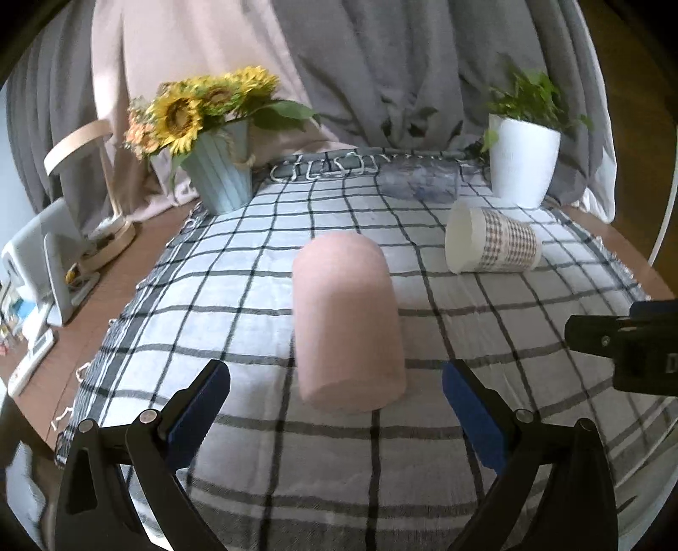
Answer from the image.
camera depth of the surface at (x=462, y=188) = 42cm.
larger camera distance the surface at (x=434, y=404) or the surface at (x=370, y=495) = The surface at (x=434, y=404).
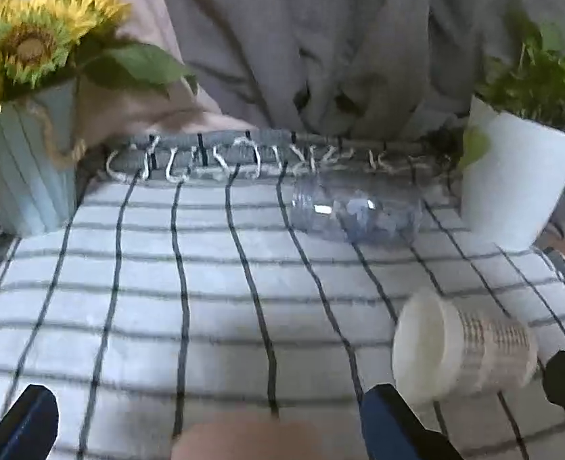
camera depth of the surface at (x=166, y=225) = 42cm.
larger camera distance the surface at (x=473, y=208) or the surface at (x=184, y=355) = The surface at (x=473, y=208).
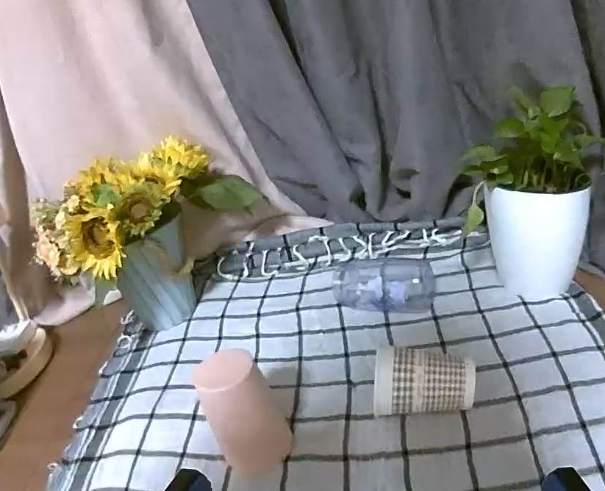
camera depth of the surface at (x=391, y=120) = 66cm.
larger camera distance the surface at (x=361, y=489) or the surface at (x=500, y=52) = The surface at (x=500, y=52).
